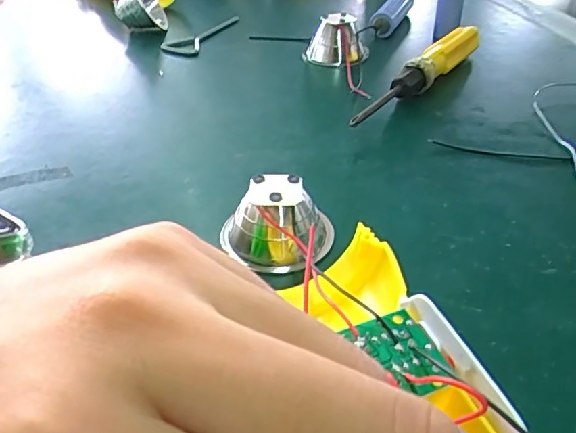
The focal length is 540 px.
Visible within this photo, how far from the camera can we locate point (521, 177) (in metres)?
0.247

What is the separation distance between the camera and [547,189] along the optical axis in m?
0.239

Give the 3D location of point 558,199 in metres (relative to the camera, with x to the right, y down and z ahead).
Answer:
(0.116, -0.007, 0.233)

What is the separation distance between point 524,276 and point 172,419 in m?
0.162

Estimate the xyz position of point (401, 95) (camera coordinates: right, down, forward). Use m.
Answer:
(0.063, -0.067, 0.301)

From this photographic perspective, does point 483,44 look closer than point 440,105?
No

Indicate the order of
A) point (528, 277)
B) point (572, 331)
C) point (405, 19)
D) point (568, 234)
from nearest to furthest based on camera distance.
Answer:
point (572, 331), point (528, 277), point (568, 234), point (405, 19)

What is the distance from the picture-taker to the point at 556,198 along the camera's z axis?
0.763 ft

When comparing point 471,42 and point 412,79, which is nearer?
point 412,79

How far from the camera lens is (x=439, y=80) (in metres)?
0.328

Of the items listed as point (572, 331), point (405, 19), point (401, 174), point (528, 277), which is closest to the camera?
point (572, 331)

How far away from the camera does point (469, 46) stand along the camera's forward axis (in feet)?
1.154

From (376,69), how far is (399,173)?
12.2 cm

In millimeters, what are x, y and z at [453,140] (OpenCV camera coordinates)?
(85, -39, 275)

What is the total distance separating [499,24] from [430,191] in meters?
0.242

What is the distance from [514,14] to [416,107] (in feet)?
0.663

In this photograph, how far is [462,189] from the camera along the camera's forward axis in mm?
241

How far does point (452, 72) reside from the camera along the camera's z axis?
339mm

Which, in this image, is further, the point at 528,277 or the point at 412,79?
the point at 412,79

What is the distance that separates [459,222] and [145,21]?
0.945ft

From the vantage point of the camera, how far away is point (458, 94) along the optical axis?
1.048 ft

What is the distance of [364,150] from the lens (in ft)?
0.877

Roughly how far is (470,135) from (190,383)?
24.4 cm
